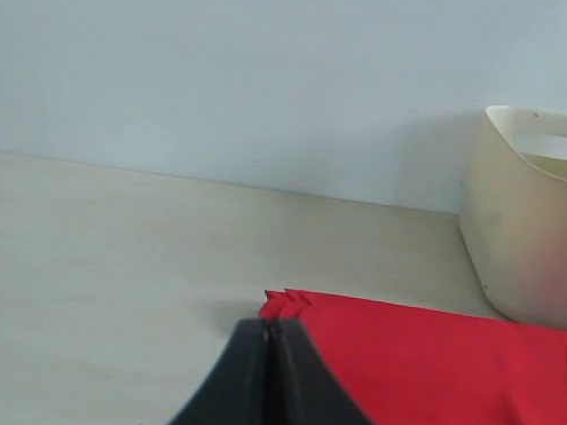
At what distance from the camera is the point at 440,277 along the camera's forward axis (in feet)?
1.900

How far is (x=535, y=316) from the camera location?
51.0 centimetres

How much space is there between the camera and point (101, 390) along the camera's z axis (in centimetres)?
38.3

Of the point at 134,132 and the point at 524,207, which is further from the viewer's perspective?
the point at 134,132

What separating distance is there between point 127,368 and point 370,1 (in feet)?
1.441

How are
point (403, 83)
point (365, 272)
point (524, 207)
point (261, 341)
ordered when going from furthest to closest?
point (403, 83) → point (365, 272) → point (524, 207) → point (261, 341)

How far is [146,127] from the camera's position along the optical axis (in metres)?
0.681

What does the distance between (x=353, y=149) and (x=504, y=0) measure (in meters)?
0.223

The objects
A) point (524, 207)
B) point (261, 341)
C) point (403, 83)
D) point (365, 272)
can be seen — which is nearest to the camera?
point (261, 341)

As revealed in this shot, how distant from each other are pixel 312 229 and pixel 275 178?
104 millimetres

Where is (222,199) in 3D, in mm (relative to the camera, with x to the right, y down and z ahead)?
(-73, -15, 675)

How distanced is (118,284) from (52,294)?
54 millimetres

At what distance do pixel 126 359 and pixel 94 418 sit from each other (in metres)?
0.057

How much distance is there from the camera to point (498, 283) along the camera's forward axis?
52.8 cm

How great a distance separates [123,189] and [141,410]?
0.344 metres

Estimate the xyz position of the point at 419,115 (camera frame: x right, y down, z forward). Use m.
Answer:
(0.159, -0.113, 0.662)

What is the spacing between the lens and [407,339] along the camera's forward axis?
0.458 metres

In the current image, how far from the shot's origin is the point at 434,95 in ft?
2.132

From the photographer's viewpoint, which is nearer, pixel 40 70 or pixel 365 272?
pixel 365 272

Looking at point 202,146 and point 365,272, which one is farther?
point 202,146

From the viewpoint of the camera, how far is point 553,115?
0.660 m

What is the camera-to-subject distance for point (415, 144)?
680mm

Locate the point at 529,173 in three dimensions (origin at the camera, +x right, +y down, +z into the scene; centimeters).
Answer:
(20.6, -3.3, 48.1)
